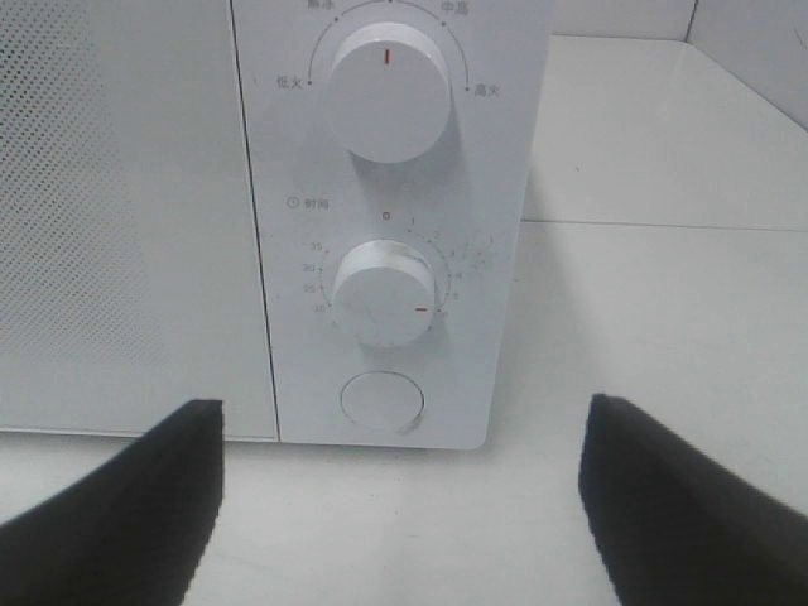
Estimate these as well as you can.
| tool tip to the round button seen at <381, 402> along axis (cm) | 13 |
